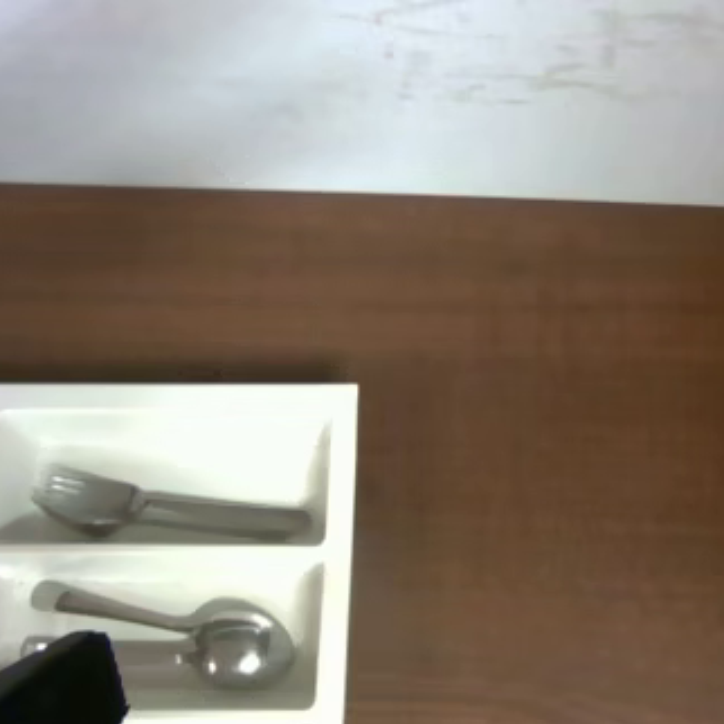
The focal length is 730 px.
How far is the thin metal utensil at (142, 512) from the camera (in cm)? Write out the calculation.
True span ≈ 18.9 cm
Opposite edges: (35, 492), (287, 539)
Span in the image = √((287 − 35)² + (539 − 492)²) = 256 px
Distance = focal length × true span / span in the image = 730 × 18.9 / 256 = 53.9 cm
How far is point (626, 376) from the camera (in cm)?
58.4
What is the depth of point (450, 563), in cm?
53.1
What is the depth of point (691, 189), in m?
0.626
